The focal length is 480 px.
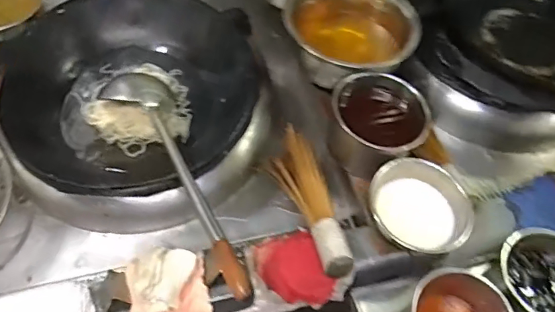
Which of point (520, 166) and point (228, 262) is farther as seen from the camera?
point (520, 166)

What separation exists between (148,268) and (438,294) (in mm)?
459

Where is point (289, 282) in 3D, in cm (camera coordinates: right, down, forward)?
(1.9, 20.3, 77.6)

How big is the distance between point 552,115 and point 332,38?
484 millimetres

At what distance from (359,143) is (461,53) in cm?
32.6

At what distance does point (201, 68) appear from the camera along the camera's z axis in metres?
0.920

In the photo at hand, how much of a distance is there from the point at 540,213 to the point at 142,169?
2.313 ft

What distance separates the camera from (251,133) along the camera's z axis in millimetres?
912

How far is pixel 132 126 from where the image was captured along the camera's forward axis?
887 mm

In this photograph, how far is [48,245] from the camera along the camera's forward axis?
2.869ft

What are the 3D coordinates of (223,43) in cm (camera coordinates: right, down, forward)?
(-9.6, -20.0, 86.5)

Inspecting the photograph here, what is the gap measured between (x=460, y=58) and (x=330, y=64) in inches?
11.33

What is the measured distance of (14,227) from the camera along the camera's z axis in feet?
2.830

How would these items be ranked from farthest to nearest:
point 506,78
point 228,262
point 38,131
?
point 506,78 → point 38,131 → point 228,262

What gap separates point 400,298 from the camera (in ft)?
2.696

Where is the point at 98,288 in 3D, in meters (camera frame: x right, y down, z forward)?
(-0.273, 0.202, 0.738)

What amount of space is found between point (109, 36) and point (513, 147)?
88.5 cm

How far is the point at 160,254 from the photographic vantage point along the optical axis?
0.738 metres

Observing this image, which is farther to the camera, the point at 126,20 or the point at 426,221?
the point at 126,20

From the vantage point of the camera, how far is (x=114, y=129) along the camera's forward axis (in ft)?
2.860

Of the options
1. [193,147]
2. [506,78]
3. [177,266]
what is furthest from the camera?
[506,78]

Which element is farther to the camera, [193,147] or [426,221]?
[193,147]

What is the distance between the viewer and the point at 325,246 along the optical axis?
77.6 cm
